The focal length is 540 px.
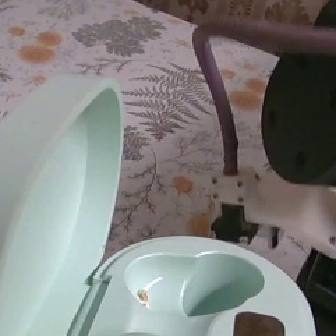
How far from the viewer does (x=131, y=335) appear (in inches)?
3.36

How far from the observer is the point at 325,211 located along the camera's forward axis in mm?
298

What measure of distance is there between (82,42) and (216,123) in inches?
7.95

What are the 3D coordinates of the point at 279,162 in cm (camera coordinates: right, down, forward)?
(4.5, -0.2, 22.0)

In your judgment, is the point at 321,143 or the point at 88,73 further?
the point at 88,73

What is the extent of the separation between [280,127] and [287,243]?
0.814ft

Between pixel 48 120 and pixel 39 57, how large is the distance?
56.4 cm

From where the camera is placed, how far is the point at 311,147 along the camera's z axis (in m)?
0.202

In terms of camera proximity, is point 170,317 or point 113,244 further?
point 113,244

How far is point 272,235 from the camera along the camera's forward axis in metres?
0.301

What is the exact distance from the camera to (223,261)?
112 mm

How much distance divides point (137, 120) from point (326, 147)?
373 millimetres

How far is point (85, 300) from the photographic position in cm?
10.2

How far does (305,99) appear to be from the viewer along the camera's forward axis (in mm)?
206

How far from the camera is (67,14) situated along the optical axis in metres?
0.709

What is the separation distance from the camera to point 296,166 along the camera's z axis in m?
0.210

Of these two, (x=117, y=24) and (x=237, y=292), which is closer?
(x=237, y=292)

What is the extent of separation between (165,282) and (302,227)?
188mm

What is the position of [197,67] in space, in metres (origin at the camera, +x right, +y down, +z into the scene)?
(0.035, -0.118, 0.660)

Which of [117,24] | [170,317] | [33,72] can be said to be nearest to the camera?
[170,317]

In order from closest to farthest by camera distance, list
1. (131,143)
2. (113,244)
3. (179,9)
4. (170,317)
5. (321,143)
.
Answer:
(170,317) → (321,143) → (113,244) → (131,143) → (179,9)

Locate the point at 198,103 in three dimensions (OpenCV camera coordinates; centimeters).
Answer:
(3.3, -6.8, 59.8)

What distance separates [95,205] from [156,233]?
0.315 meters
